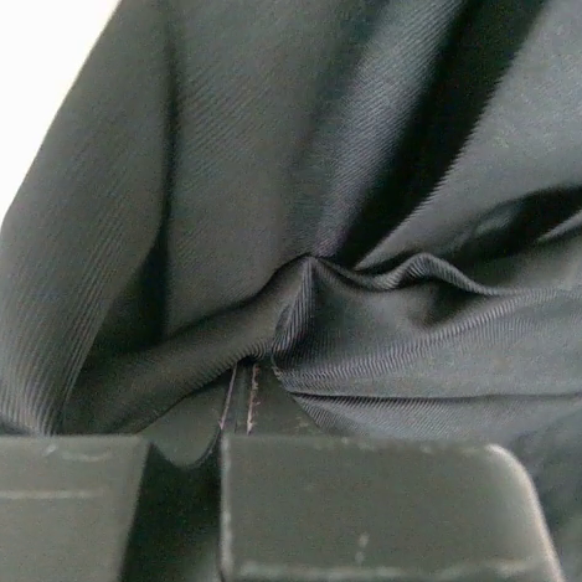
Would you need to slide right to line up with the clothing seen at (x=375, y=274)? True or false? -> True
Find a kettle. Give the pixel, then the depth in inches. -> I can't answer that: there isn't a kettle in the photo.
